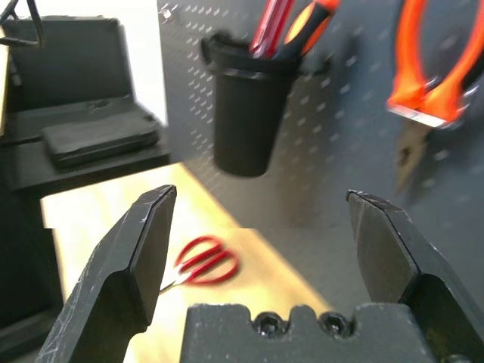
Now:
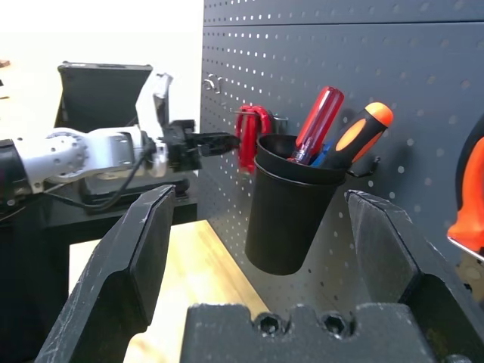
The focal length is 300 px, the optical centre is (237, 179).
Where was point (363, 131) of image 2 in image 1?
[312, 15]
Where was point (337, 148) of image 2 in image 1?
[287, 40]
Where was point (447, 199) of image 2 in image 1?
[391, 79]
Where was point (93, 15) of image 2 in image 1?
out of view
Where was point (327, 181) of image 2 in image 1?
[280, 73]
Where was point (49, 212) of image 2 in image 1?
[16, 175]
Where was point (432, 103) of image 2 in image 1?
out of view
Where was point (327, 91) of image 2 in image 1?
out of view
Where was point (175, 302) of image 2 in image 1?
hidden
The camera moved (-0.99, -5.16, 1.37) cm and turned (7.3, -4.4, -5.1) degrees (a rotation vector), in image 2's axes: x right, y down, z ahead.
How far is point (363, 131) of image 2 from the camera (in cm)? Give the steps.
Same point in image 1: (312, 15)
Lens distortion: small
Corrected for the turn = (312, 15) rotated by (-7.3, 4.4, 5.1) degrees = (344, 66)
Parallax in y = 66 - 131 = -65 px
Pixels from centre = 66 - 179 = -113 px
Depth = (focal length · move down - pixels from centre · move ahead) / parallax = (300 · (-5.16) - (-113) · 1.37) / (-65) = (-1548 - (-154.81)) / (-65) = -1393.19 / (-65) = 21.4 cm
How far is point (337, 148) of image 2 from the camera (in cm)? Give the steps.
Same point in image 1: (287, 40)
Lens distortion: small
Corrected for the turn = (287, 40) rotated by (-7.3, 4.4, 5.1) degrees = (318, 88)
Parallax in y = 88 - 148 = -60 px
Pixels from centre = 88 - 179 = -91 px
Depth = (focal length · move down - pixels from centre · move ahead) / parallax = (300 · (-5.16) - (-91) · 1.37) / (-60) = (-1548 - (-124.67)) / (-60) = -1423.33 / (-60) = 23.7 cm
